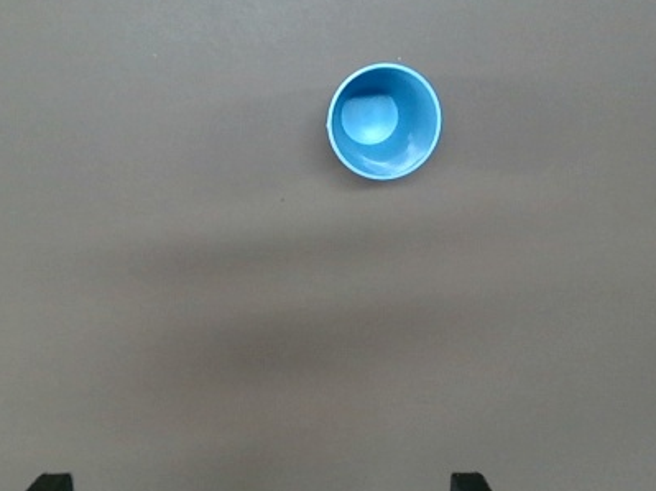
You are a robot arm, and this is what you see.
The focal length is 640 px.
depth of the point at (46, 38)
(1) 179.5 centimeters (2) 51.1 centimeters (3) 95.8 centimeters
(2)
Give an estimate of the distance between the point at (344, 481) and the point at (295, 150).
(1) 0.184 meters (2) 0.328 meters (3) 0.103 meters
(2)
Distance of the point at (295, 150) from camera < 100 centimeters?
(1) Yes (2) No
(1)
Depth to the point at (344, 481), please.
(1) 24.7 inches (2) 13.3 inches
(1)
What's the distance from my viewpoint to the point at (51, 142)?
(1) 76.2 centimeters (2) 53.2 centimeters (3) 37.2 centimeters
(2)
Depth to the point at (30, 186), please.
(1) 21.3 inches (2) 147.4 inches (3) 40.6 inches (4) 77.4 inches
(1)
